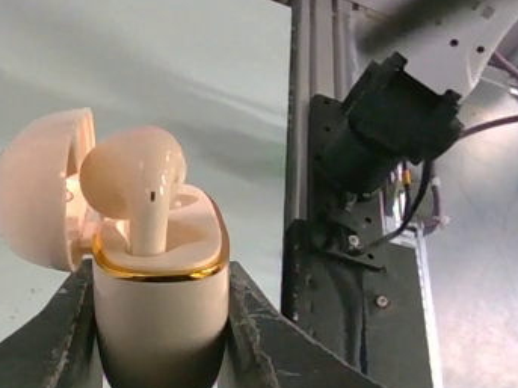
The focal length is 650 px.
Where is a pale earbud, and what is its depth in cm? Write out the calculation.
Pixel: (135, 165)
Edges: (105, 140), (169, 215)
Apparent span = √((169 − 105)² + (215 − 140)²) = 99 px
True span ≈ 1.5 cm
Distance from the camera = focal length × true span / apparent span = 650 × 1.5 / 99 = 9.8 cm
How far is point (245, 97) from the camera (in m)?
0.648
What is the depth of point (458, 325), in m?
0.550
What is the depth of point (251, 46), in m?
0.706
